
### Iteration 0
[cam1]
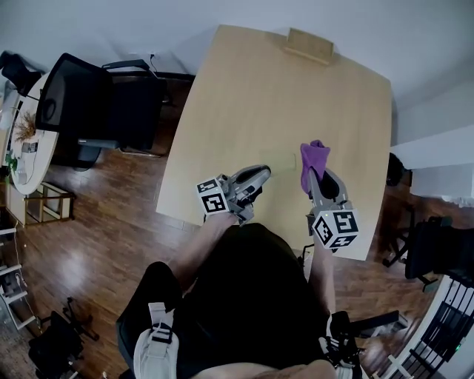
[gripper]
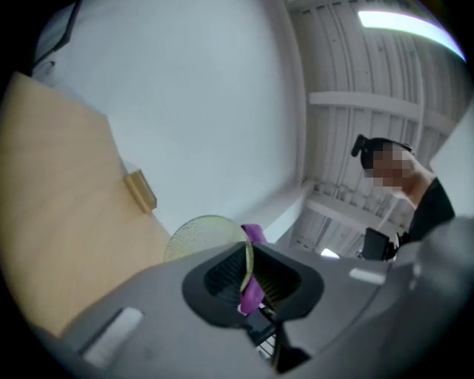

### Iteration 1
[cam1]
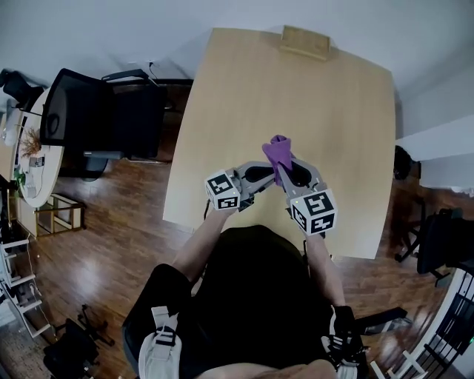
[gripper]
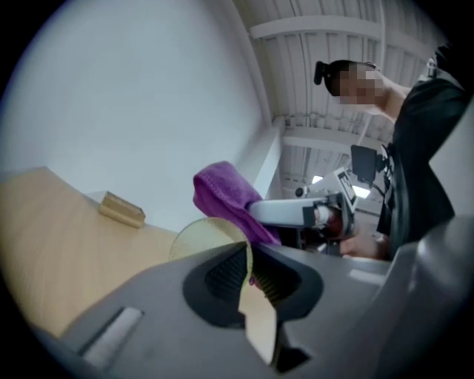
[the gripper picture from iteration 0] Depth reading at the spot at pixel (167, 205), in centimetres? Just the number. 68.9
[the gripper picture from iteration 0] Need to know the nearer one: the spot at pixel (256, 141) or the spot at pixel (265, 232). spot at pixel (256, 141)
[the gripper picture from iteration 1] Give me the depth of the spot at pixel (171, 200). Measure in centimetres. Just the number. 70.8
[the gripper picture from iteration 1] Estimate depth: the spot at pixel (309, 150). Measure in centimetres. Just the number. 204.0
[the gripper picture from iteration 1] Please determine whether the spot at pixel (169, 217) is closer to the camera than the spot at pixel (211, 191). No.
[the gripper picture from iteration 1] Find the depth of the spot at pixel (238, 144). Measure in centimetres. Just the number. 117.8
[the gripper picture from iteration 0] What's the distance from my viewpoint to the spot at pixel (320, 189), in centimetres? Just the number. 175.2
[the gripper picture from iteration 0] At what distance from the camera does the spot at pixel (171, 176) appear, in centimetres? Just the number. 65.5
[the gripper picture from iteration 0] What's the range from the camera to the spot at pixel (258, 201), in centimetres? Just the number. 128.1
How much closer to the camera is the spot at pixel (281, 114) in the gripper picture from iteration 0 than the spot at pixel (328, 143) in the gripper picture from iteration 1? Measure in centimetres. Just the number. 36.1
